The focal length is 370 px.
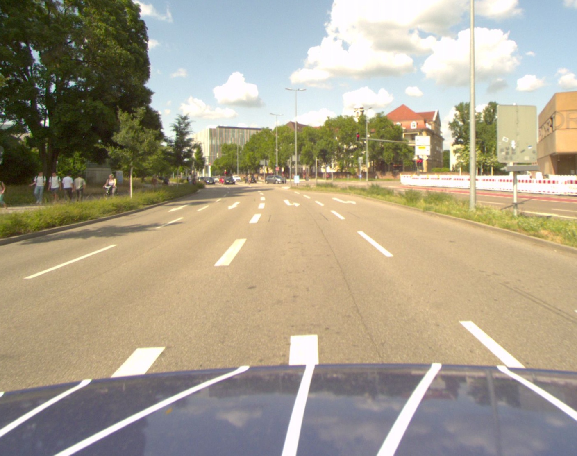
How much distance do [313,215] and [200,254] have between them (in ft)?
23.3

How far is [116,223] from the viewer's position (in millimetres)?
14990

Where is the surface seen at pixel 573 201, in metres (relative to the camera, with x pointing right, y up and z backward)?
(14.68, 1.34, -18.32)

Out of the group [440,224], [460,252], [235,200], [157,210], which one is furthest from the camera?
[235,200]

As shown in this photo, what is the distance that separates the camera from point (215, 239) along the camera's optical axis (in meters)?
10.4

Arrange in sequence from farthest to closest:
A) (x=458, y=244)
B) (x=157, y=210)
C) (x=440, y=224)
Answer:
(x=157, y=210), (x=440, y=224), (x=458, y=244)

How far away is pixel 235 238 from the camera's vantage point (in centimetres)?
1042

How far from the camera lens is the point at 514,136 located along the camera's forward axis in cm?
971

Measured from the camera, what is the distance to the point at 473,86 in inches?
458

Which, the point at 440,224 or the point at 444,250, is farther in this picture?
the point at 440,224

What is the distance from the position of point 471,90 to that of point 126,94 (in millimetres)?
25868

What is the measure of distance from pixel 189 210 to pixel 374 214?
9.90m

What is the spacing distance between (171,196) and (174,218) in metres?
10.1

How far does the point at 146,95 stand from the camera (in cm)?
2931

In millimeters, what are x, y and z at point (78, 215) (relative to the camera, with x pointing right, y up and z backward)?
(-7552, 519, -14001)

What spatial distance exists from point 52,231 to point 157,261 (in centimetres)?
662

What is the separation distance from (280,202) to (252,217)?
25.3 feet

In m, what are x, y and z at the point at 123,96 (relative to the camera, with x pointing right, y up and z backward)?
(-12.70, 10.24, -28.58)

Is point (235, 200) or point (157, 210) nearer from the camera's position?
point (157, 210)

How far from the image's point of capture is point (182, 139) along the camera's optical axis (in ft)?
101

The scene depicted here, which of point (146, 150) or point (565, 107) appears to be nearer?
point (146, 150)

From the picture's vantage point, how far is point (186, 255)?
8.46m

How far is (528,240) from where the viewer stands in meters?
7.57
